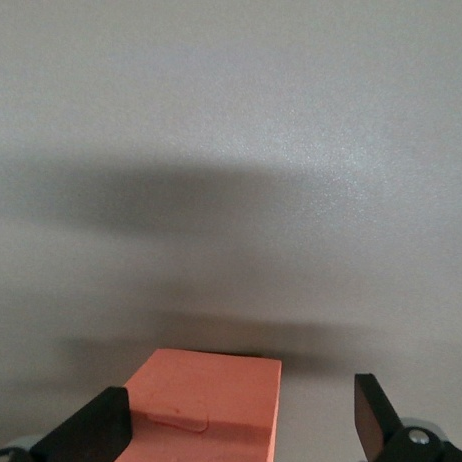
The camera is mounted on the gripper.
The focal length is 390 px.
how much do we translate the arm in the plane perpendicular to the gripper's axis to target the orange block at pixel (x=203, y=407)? Left: 14 millimetres, down: 4 millimetres.
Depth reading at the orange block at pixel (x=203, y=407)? Roughly 151 millimetres.
